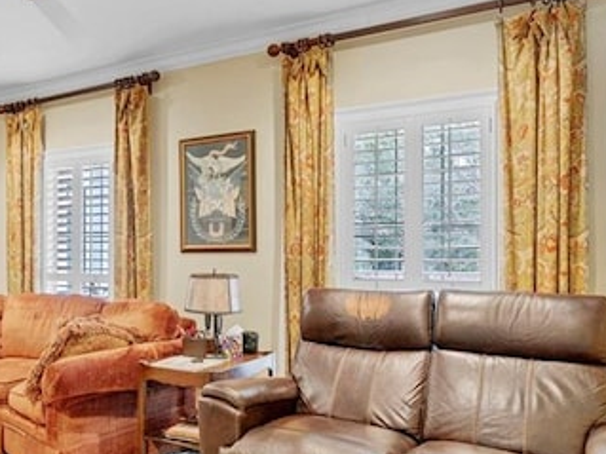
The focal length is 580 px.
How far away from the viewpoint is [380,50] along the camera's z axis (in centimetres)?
382

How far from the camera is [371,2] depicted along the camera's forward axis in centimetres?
372

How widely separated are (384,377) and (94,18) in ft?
9.20

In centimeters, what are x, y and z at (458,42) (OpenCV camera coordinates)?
(87, -106, 363)

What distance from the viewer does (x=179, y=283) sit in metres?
4.37

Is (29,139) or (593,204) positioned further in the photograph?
(29,139)

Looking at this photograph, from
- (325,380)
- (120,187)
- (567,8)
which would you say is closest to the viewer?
(325,380)

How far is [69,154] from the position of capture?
16.1 feet

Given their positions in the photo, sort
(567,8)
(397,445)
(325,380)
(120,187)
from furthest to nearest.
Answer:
(120,187) > (567,8) > (325,380) > (397,445)

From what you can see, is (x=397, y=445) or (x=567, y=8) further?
(x=567, y=8)

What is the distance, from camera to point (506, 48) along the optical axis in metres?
3.44

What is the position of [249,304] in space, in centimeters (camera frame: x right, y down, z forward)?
(-39, 55, 407)

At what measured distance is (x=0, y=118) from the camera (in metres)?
5.25

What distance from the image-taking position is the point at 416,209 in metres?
3.68

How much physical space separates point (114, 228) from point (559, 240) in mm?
3074

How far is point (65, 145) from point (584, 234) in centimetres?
394

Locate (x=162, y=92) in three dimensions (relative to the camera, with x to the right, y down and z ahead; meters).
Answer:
(-1.10, -1.04, 4.48)

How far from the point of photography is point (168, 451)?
11.6 ft

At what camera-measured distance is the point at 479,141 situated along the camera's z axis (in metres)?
3.58

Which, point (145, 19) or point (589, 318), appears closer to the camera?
point (589, 318)

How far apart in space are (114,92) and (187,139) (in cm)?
80

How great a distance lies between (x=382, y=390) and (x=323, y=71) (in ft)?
6.86

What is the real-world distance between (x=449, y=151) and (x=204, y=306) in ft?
5.62
